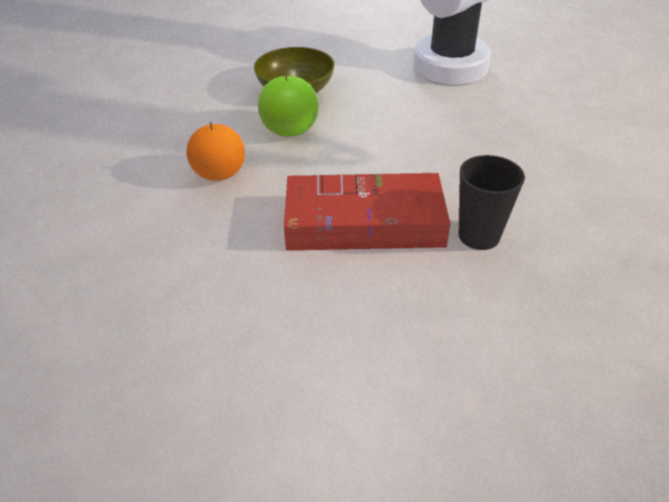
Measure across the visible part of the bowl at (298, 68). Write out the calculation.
Actual size ≈ 11.9 cm
Edge pixels: (254, 63), (332, 72)
Size in pixels = √((332 - 254)² + (72 - 63)²) = 79 px
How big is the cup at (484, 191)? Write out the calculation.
Actual size ≈ 10.1 cm
Edge pixels: (464, 243), (499, 156)
Size in pixels = √((499 - 464)² + (243 - 156)²) = 94 px
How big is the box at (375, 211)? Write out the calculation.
Actual size ≈ 17.8 cm
Edge pixels: (284, 213), (446, 210)
Size in pixels = √((446 - 284)² + (213 - 210)²) = 162 px
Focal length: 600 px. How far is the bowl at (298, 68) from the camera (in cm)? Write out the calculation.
Distance = focal length × actual size / size in pixels = 600 × 11.9 / 79 = 90.4 cm
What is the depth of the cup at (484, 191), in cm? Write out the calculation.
Distance = focal length × actual size / size in pixels = 600 × 10.1 / 94 = 64.5 cm
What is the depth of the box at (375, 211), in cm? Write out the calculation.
Distance = focal length × actual size / size in pixels = 600 × 17.8 / 162 = 65.9 cm
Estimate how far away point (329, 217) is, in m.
0.656
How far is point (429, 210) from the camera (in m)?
0.662
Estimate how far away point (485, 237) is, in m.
0.652
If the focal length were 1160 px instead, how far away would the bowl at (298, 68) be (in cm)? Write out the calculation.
Distance = focal length × actual size / size in pixels = 1160 × 11.9 / 79 = 174.7 cm
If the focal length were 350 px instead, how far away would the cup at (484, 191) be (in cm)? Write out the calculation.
Distance = focal length × actual size / size in pixels = 350 × 10.1 / 94 = 37.6 cm
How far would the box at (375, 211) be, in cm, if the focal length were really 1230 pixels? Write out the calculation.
Distance = focal length × actual size / size in pixels = 1230 × 17.8 / 162 = 135.1 cm
